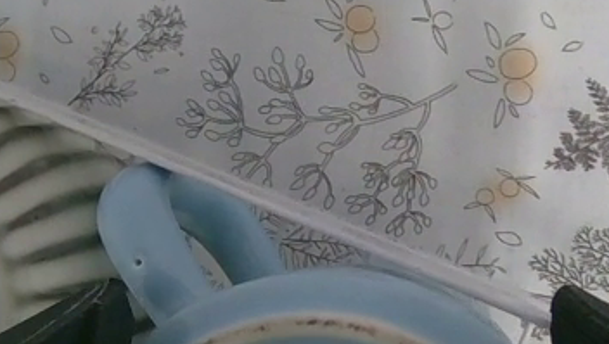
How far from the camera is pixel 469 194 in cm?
26.0

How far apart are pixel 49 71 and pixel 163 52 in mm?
46

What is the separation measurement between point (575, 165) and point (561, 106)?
21 millimetres

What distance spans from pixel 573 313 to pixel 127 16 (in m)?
0.211

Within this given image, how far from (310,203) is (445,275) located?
5.5 centimetres

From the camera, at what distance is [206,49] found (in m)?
0.280

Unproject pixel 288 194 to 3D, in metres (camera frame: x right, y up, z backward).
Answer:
(-0.006, -0.008, -0.273)

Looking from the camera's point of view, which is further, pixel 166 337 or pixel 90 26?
pixel 90 26

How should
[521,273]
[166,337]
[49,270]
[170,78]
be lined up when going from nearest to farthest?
[166,337]
[49,270]
[521,273]
[170,78]

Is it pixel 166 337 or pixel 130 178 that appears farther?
pixel 130 178

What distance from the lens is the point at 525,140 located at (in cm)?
25.6

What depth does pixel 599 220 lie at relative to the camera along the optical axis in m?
0.251

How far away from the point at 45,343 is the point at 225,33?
0.185m

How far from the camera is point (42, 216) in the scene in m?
0.166

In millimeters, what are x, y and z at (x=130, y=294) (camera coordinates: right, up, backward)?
(-36, -26, -156)

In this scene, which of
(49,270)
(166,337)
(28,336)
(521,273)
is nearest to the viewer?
(28,336)

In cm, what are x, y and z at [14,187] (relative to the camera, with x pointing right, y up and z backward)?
(-6.3, -0.4, -16.7)

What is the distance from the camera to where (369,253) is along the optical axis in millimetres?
266

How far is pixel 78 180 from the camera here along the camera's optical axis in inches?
6.99

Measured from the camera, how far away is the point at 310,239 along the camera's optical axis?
0.888 ft

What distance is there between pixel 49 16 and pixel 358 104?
0.125 m

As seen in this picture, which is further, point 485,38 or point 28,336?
point 485,38

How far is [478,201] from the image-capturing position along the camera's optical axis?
25.9cm
